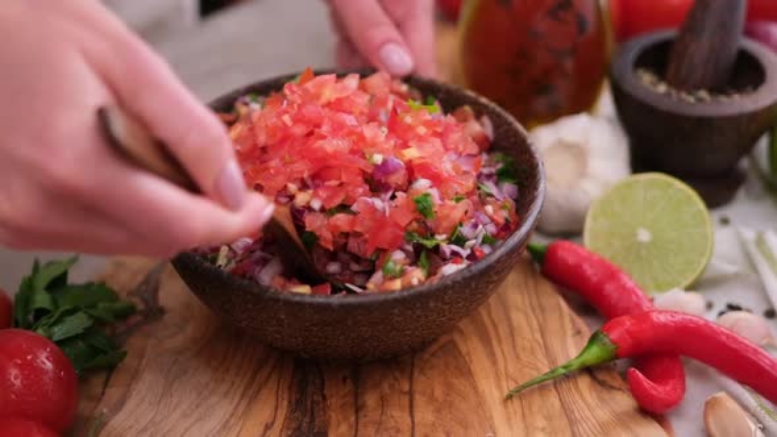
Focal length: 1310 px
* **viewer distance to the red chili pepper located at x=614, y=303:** 573mm
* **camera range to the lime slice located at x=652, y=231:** 603mm
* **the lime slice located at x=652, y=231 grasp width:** 59mm
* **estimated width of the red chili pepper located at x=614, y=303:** 19mm
